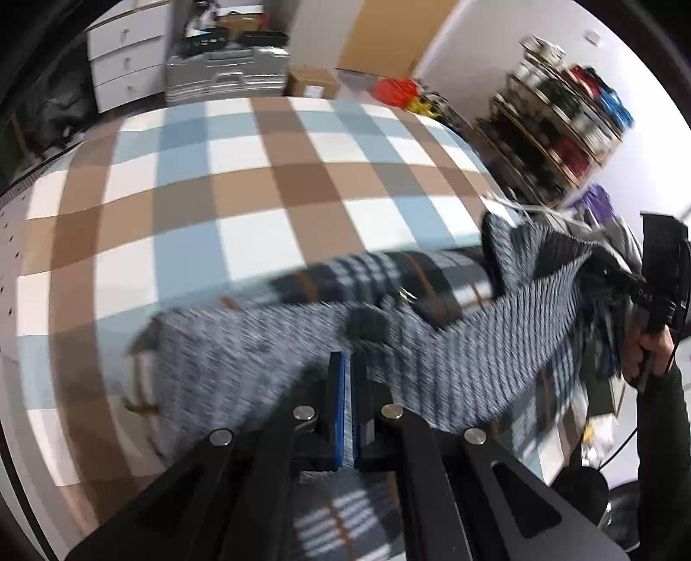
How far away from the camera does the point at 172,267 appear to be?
7.17 inches

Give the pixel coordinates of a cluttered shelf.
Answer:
[562,121]

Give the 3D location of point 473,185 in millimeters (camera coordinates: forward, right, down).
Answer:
(387, 217, -183)

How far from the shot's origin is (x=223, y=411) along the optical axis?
113mm

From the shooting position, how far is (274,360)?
0.129 m

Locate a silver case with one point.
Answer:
(225, 78)

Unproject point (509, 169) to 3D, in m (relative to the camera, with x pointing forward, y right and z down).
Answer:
(1.132, 0.900, -0.676)

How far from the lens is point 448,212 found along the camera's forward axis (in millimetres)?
325

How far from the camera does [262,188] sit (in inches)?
9.49

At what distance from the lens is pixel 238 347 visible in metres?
0.122

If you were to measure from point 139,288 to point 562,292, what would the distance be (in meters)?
0.333

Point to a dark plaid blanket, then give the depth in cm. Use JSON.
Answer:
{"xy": [389, 268], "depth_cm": 18.0}

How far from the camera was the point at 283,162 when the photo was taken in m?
0.265

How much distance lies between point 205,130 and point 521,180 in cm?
146.4

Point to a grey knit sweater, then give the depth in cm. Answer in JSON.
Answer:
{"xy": [259, 345], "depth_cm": 12.8}

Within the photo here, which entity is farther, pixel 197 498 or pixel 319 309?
pixel 319 309

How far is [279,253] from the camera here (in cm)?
22.0

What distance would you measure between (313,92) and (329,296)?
1.105 m

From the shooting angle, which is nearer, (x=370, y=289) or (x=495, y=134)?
(x=370, y=289)

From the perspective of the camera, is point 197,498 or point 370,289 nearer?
point 197,498

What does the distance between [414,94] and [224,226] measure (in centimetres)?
160.7
